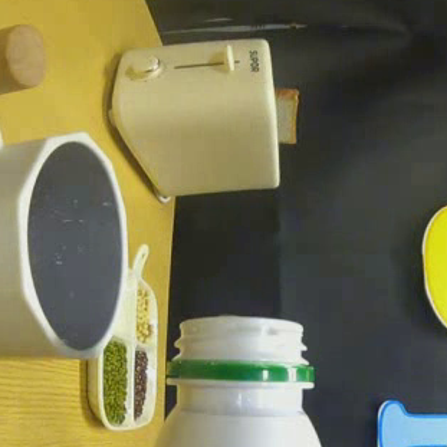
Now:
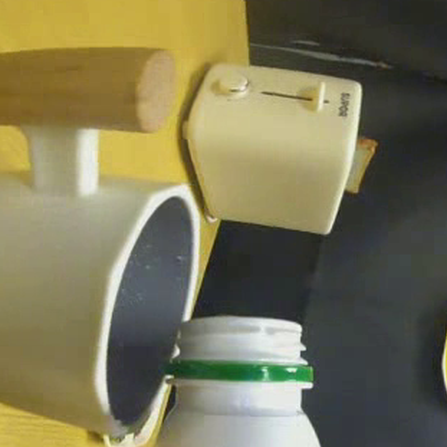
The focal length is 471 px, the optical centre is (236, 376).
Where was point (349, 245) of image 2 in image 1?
[307, 199]
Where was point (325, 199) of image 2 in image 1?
[263, 153]
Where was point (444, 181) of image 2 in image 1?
[381, 118]
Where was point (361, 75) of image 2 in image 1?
[271, 36]
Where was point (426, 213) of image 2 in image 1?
[371, 152]
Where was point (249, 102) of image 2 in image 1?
[165, 79]
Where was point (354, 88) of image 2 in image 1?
[260, 45]
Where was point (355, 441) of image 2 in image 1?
[361, 383]
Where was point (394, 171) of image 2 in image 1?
[327, 117]
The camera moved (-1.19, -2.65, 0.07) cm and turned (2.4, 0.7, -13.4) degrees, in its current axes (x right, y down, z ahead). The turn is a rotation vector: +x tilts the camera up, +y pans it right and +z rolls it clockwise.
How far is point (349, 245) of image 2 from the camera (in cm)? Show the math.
Match in image 1: (307, 199)
Lens distortion: too large to triangulate
Depth by eye ~ 75.1 cm
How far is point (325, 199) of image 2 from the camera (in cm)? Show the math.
Match in image 1: (263, 153)
Lens distortion: too large to triangulate
Depth by eye ~ 46.1 cm
